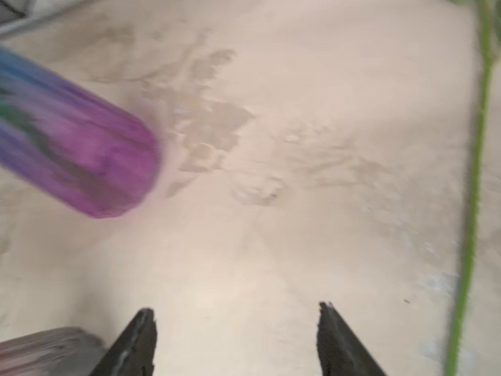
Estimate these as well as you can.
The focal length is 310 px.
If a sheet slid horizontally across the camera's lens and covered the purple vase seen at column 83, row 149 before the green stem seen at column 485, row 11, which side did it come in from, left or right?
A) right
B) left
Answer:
B) left
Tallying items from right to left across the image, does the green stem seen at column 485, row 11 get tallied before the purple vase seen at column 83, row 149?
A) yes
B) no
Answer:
A) yes
